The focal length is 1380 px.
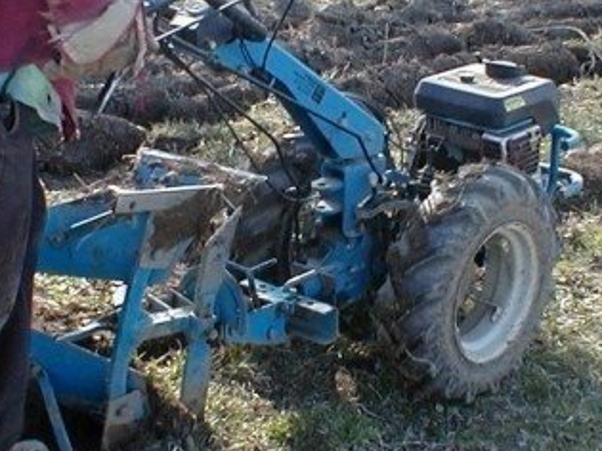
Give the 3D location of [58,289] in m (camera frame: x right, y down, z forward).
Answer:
(-0.82, 0.22, 4.68)

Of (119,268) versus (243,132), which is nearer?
(119,268)

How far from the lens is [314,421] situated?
4021mm

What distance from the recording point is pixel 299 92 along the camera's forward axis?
408 cm

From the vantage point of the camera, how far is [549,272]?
4.45m

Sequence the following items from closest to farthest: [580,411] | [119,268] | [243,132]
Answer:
1. [119,268]
2. [580,411]
3. [243,132]

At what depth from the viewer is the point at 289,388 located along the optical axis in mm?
4246

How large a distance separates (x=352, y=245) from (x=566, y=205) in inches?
73.7

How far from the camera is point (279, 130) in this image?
650cm

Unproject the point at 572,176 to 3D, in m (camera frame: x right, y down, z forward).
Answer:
(0.97, -0.17, 4.98)

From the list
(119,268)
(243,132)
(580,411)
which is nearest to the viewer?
(119,268)

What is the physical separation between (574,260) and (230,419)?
1.98 m

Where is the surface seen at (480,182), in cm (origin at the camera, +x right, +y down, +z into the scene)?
(54, -13, 417)

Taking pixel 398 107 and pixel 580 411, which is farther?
pixel 398 107

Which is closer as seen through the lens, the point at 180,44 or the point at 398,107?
the point at 180,44

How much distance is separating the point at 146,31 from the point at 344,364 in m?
1.80

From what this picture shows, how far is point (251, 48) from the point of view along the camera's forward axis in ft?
12.7

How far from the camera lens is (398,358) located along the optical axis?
13.4 feet

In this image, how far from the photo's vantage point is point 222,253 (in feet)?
12.0

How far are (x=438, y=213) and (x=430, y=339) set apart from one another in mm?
373

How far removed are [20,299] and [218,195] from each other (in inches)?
25.5

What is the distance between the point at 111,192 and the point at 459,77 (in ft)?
5.25

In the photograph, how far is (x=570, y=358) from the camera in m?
4.62
